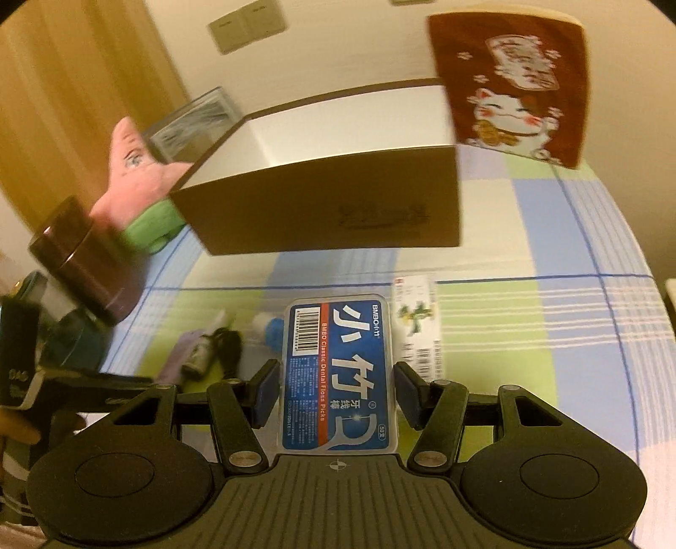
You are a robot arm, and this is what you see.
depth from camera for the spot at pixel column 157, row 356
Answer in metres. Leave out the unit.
0.340
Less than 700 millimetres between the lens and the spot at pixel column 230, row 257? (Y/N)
Y.
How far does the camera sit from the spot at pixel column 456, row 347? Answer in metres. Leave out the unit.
0.249
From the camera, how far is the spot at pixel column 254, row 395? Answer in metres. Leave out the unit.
0.101
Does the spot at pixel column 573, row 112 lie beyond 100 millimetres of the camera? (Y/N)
Y.
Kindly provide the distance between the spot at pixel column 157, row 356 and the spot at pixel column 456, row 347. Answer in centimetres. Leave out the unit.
33.6
